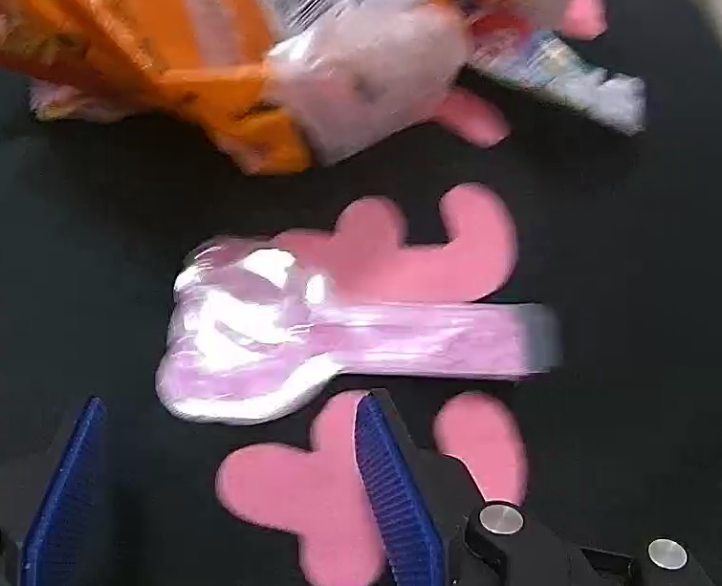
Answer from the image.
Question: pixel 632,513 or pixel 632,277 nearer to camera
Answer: pixel 632,513

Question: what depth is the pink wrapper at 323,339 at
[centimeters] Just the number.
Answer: 15.0

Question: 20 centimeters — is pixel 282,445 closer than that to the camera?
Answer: Yes

